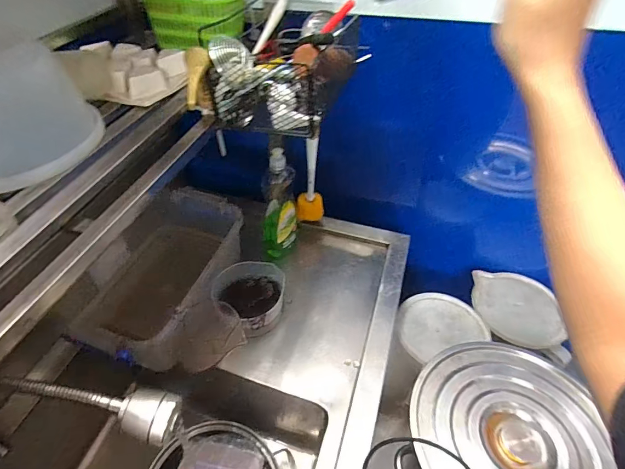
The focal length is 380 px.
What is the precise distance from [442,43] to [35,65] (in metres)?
0.82

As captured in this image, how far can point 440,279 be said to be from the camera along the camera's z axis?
3.599 ft

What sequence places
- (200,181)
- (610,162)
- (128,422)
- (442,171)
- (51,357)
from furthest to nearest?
(442,171), (200,181), (51,357), (128,422), (610,162)

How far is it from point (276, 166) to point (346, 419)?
1.565ft

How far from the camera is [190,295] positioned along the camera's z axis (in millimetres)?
677

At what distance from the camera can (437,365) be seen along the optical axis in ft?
2.52

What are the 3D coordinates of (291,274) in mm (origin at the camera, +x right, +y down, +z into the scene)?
(-50, 93, 871)

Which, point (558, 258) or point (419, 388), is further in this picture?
point (419, 388)

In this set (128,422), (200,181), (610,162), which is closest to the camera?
(610,162)

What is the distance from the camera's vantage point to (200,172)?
0.89 meters

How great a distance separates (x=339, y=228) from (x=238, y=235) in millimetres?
272

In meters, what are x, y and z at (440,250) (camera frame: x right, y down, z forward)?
(0.352, 0.044, 1.095)

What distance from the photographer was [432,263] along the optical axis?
1105mm

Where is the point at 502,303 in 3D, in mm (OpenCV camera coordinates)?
(452, 166, 955)

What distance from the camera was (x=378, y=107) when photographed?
1.04 meters

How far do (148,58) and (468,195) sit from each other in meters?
0.83

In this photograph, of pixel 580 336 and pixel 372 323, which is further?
pixel 372 323

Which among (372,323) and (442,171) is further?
(442,171)

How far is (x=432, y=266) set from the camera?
3.627 ft

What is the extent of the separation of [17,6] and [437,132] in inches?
36.89

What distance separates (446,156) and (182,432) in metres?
0.92

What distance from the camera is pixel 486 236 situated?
3.356 ft

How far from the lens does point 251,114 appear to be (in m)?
0.53
